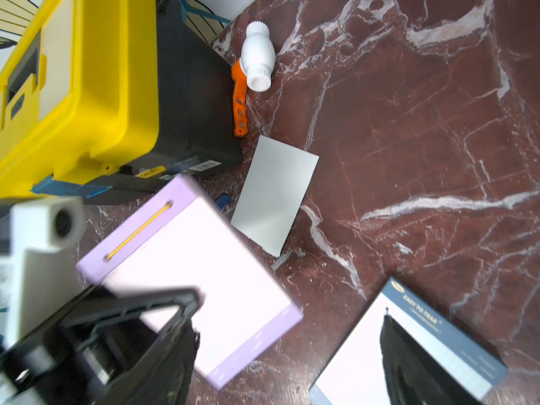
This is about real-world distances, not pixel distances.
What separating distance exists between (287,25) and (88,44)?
0.224m

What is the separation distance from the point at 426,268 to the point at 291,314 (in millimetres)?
126

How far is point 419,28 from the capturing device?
21.0 centimetres

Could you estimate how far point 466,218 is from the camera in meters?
0.182

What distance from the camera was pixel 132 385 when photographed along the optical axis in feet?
0.216

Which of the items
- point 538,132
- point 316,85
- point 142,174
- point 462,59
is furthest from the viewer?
point 142,174

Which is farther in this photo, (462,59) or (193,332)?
(462,59)

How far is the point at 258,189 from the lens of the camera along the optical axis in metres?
0.303

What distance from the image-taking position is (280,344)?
0.271 meters

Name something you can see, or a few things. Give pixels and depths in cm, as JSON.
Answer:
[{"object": "yellow toolbox", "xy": [73, 87], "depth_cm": 17.7}, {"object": "marble table", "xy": [439, 140], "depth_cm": 19.6}]

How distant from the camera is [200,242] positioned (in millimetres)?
172

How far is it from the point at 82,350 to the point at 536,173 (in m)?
0.344

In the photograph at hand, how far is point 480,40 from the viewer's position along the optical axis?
0.183 metres

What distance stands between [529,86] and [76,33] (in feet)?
1.160

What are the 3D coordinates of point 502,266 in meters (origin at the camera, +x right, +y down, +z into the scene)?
(0.183, 0.047, 0.168)

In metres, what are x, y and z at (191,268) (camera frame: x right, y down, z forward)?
(-0.058, 0.046, 0.177)

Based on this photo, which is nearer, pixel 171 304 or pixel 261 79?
pixel 171 304

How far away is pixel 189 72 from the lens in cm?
25.0
